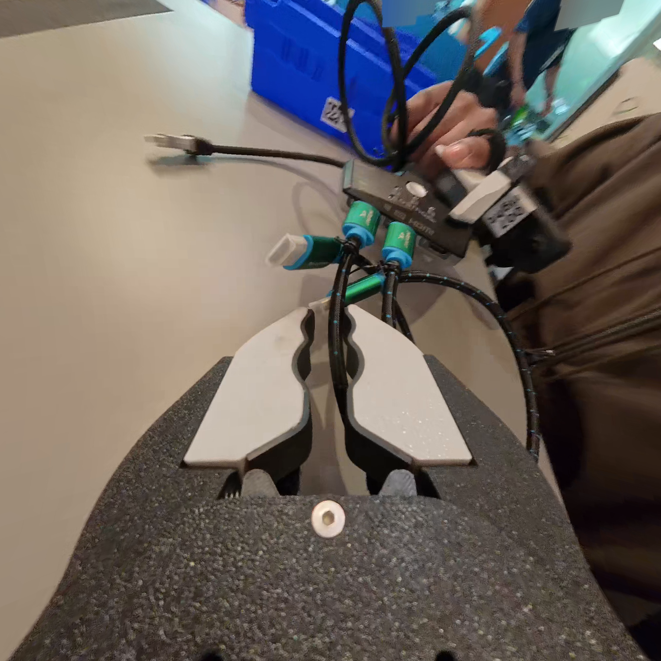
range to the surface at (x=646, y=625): 21.9 cm
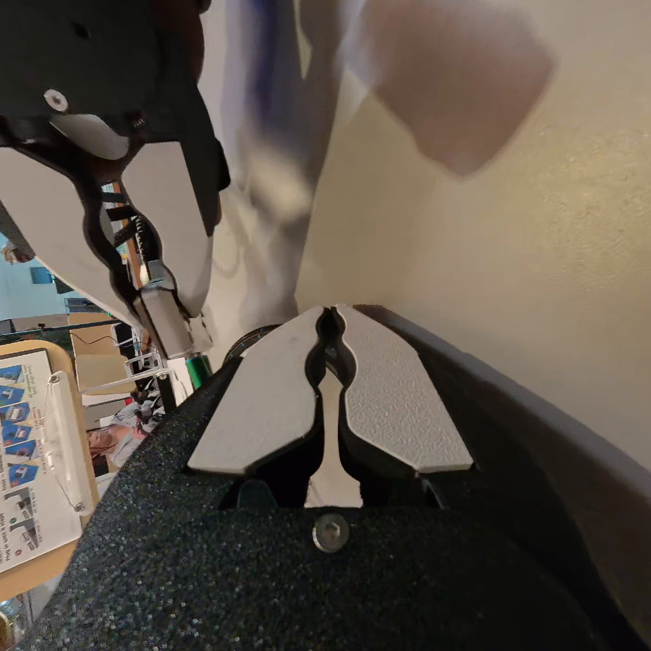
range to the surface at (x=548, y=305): 8.2 cm
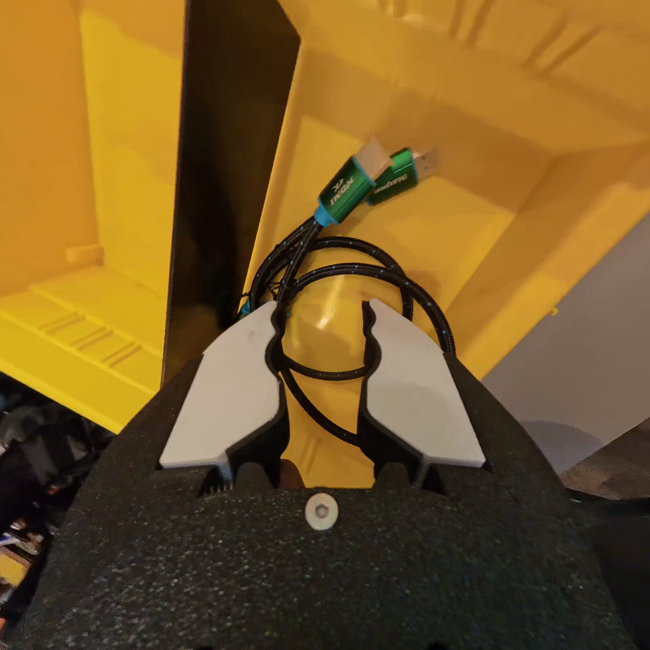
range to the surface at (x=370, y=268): 14.2 cm
